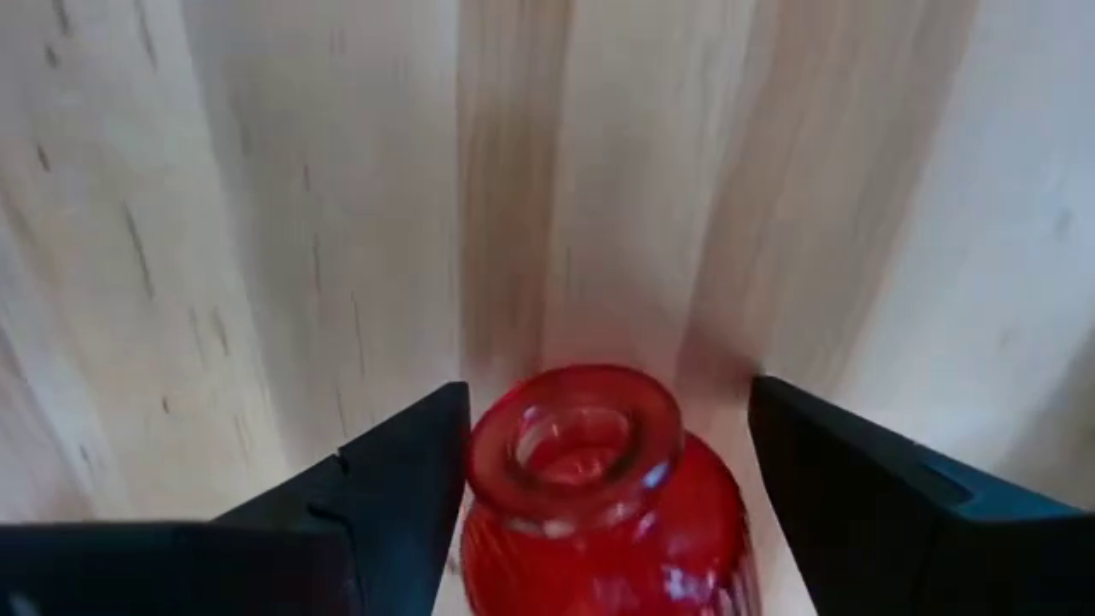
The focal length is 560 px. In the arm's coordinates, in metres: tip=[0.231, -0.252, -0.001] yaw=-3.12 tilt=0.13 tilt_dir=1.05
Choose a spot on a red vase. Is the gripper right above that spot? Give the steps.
Red vase: at (606, 527)
Where the gripper would land: (611, 402)
Error right in the picture ≈ -0.001 m
Error up in the picture ≈ -0.003 m
Picture right, in the arm's axes = (cos(yaw), sin(yaw)) = (cos(-3.12), sin(-3.12)) = (-1.000, -0.022)
Picture up, in the arm's axes = (-sin(yaw), cos(yaw)) = (0.022, -1.000)
Move = error right × picture right + error up × picture up = -0.001 × (-1.000, -0.022) + (-0.003) × (0.022, -1.000) = (0.001, 0.003) m
New position = tip + move = (0.231, -0.252) + (0.001, 0.003) = (0.232, -0.249) m
Length of the move = √(0.001² + 0.003²) = 0.003 m
Lined up (within 0.02 m)? 0.003 < 0.02, so yes
